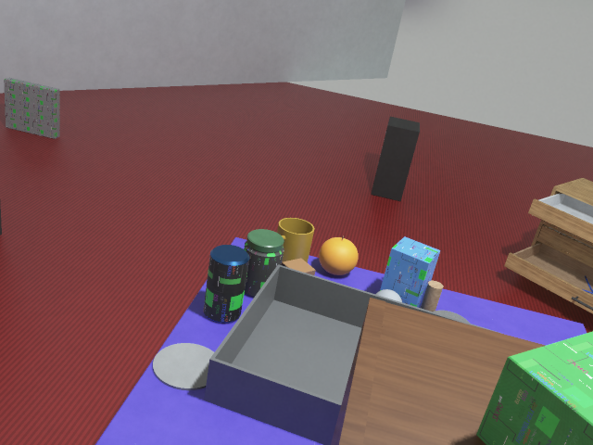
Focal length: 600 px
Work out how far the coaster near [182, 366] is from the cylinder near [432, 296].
0.486 metres
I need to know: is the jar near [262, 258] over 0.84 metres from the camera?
Yes
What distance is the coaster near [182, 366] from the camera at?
0.907 metres
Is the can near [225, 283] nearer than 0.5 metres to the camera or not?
No
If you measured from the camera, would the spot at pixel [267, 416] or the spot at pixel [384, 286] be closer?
The spot at pixel [267, 416]
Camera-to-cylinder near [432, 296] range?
1.130 metres
